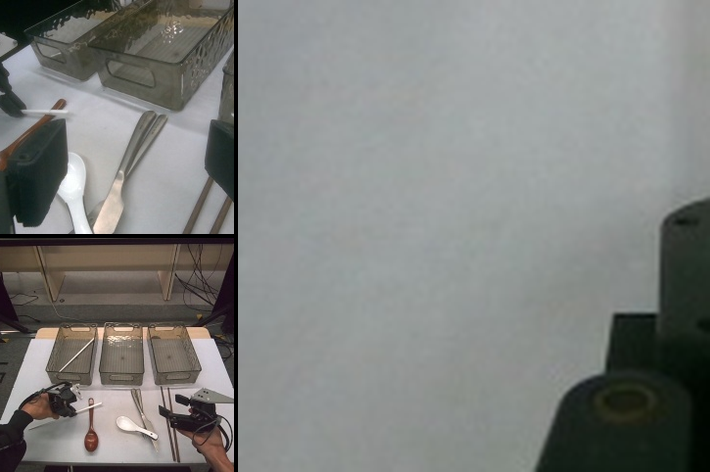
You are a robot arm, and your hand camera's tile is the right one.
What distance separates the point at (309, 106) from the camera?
about 11.8cm
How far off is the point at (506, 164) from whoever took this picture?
about 11.2cm
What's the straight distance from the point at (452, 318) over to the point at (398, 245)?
about 1.2cm
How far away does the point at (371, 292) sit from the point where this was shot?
about 11.8cm
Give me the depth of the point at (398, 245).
about 11.7cm
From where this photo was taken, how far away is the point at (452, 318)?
about 11.6cm
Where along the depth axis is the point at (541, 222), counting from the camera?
about 11.2cm
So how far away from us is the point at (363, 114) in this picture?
about 11.6cm
